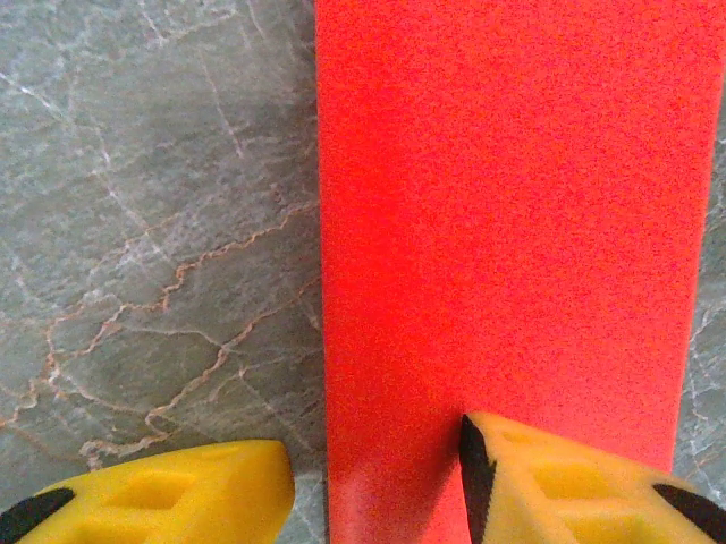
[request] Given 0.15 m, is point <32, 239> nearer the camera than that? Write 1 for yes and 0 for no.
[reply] 1
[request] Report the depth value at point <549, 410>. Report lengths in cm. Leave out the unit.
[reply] 9.9
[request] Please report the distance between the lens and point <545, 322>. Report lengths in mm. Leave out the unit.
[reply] 94
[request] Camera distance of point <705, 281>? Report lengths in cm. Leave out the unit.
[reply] 10.4
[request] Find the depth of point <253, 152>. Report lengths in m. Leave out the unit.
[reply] 0.074
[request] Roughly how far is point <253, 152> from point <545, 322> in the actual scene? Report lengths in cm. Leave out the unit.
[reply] 6.7
